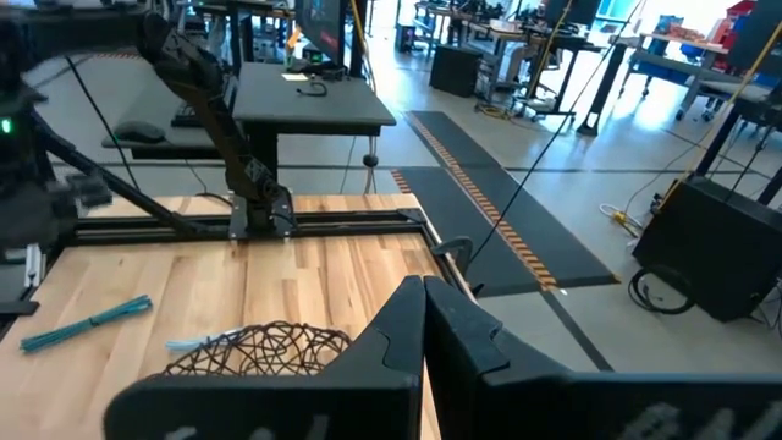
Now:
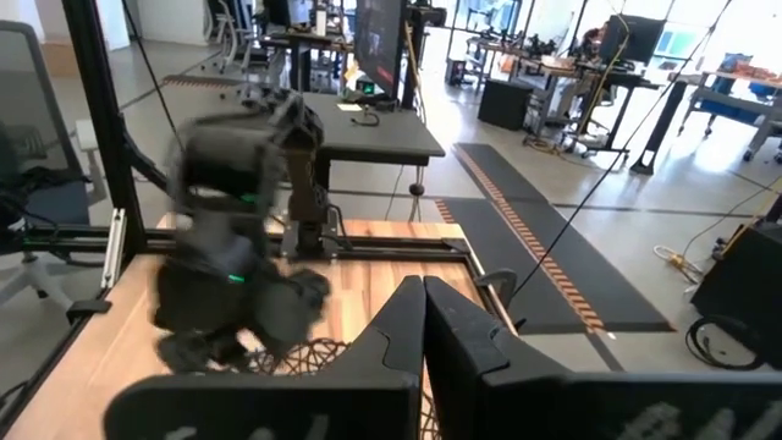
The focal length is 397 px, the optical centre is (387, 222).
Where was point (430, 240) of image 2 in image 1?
[385, 211]
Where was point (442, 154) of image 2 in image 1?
[394, 123]
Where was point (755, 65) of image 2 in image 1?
[686, 27]
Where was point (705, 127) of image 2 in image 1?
[643, 88]
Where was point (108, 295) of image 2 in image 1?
[33, 294]
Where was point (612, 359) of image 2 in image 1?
[566, 315]
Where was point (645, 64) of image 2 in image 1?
[588, 27]
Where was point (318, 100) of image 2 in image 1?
[261, 70]
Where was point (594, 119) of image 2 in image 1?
[542, 83]
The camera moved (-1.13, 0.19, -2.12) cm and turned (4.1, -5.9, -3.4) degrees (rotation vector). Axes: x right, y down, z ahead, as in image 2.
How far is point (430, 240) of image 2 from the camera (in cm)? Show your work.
Same point in image 1: (385, 211)
Lens distortion: small
Corrected for the turn = (385, 211) rotated by (-4.1, 5.9, 3.4) degrees = (426, 241)
Disparity in x = 426 - 430 = -4 px, too small to triangulate
Depth by eye ≈ 100.8 cm
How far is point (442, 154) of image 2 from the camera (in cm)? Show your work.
Same point in image 1: (394, 123)
Lens distortion: small
Corrected for the turn = (394, 123) rotated by (-4.1, 5.9, 3.4) degrees = (440, 154)
Disparity in x = 440 - 442 = -2 px, too small to triangulate
Depth by eye ≈ 120.8 cm
